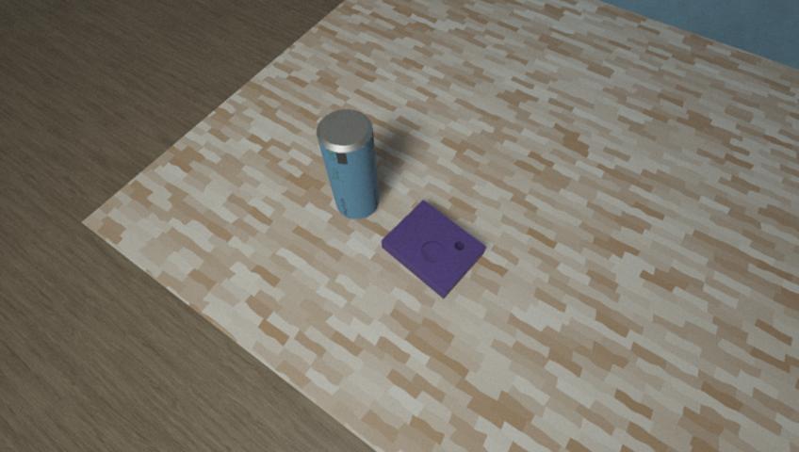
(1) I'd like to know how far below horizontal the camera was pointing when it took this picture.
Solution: Around 62°.
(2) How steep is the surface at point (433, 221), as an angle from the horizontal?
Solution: Around 0°.
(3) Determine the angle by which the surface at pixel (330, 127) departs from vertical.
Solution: Around 90°.
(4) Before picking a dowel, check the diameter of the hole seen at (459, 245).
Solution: Around 11 mm.
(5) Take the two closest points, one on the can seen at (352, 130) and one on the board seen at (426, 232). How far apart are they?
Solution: Around 37 mm.
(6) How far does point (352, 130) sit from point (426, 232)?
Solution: Around 144 mm.
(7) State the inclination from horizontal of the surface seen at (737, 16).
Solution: Around 90°.
